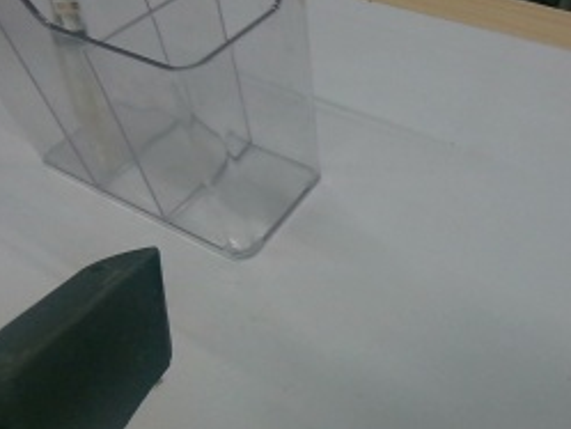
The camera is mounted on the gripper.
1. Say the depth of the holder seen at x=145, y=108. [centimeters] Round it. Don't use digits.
Seventeen centimetres.
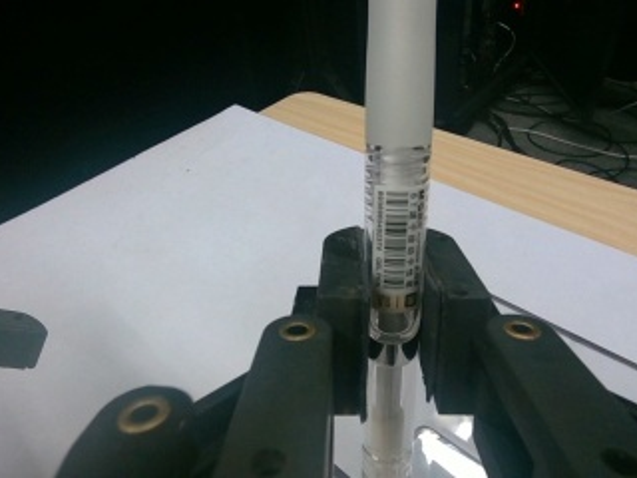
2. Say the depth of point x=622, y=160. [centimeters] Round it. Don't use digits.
One hundred thirty centimetres.
